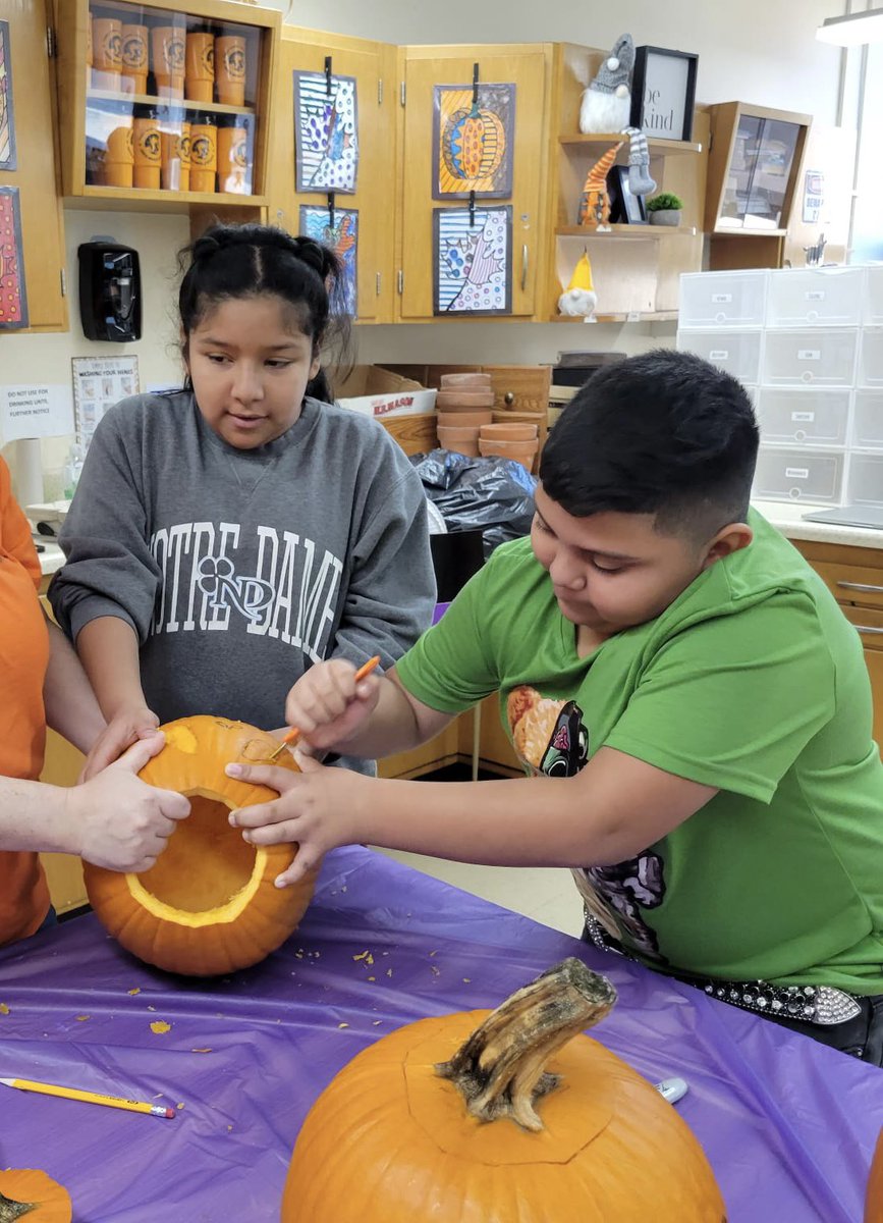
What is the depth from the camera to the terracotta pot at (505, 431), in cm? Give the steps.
Opposite edges: (479, 432), (538, 432)
Actual span parallel to the image plane ≈ 19.6 cm
Span in pixels = 538 − 479 = 59 px
Focal length ≈ 1100 px
Depth = focal length × actual span ÷ span in pixels = 1100 × 19.6 ÷ 59 = 365.4 cm
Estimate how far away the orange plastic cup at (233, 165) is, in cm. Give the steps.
Opposite edges: (234, 126), (233, 194)
Actual span parallel to the image plane ≈ 17.4 cm
Span in pixels = √((234 − 233)² + (194 − 126)²) = 68 px
Depth = focal length × actual span ÷ span in pixels = 1100 × 17.4 ÷ 68 = 281.5 cm
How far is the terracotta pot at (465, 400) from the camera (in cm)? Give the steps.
Opposite edges: (435, 400), (494, 400)
Actual span parallel to the image plane ≈ 19.5 cm
Span in pixels = 494 − 435 = 59 px
Depth = focal length × actual span ÷ span in pixels = 1100 × 19.5 ÷ 59 = 363.6 cm
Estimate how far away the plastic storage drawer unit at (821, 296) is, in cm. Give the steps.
Opposite edges: (766, 296), (864, 296)
Actual span parallel to the image plane ≈ 29.3 cm
Span in pixels = 864 − 766 = 98 px
Depth = focal length × actual span ÷ span in pixels = 1100 × 29.3 ÷ 98 = 328.9 cm
